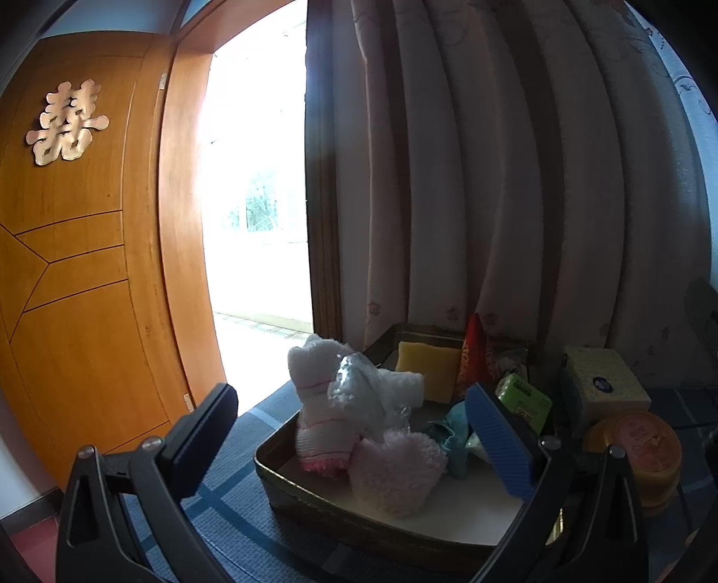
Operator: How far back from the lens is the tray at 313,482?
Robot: From the viewpoint of this photo, the tray at 313,482 is 6.8 inches away.
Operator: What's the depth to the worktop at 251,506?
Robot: The z-distance from the camera to the worktop at 251,506 is 6.0 inches.
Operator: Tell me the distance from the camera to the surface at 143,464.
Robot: From where the picture was taken, the surface at 143,464 is about 1.9 inches away.
